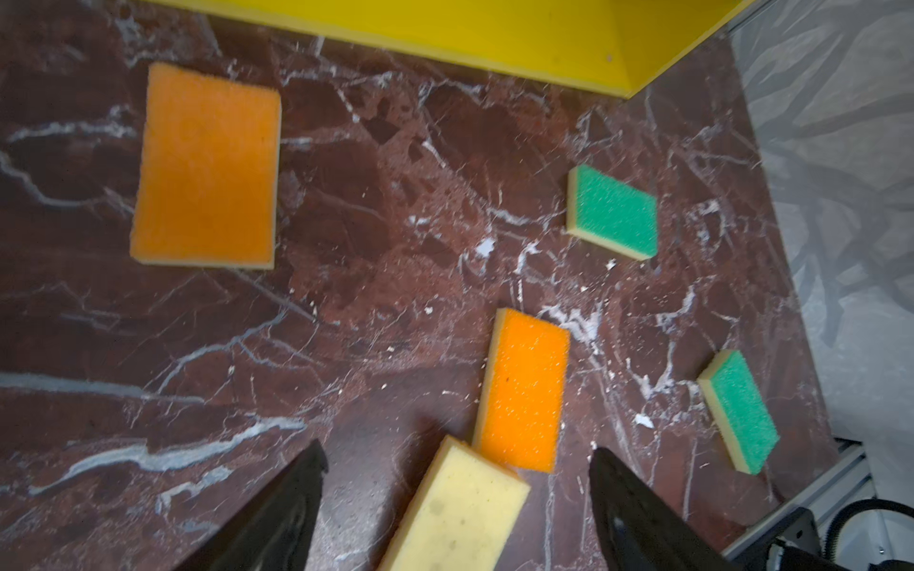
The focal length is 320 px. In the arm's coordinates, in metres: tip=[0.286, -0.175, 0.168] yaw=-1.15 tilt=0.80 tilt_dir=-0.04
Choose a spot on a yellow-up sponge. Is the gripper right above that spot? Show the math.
Yellow-up sponge: pixel (454, 513)
Going straight down, the gripper lands at: (367, 405)
Gap right in the picture ≈ 0.053 m
Gap up in the picture ≈ -0.062 m
Picture right, in the arm's axes = (cos(yaw), sin(yaw)) = (cos(-1.15), sin(-1.15)) = (0.408, -0.913)
Picture up, in the arm's axes = (-sin(yaw), cos(yaw)) = (0.913, 0.408)
Move = gap right × picture right + gap up × picture up = 0.053 × (0.408, -0.913) + (-0.062) × (0.913, 0.408) = (-0.035, -0.074) m
Target = tip + move = (0.286, -0.175) + (-0.035, -0.074) = (0.251, -0.249) m
Length of the move = √((-0.035)² + (-0.074)²) = 0.082 m
Lined up (within 0.02 m)? 0.082 ≥ 0.02, so no
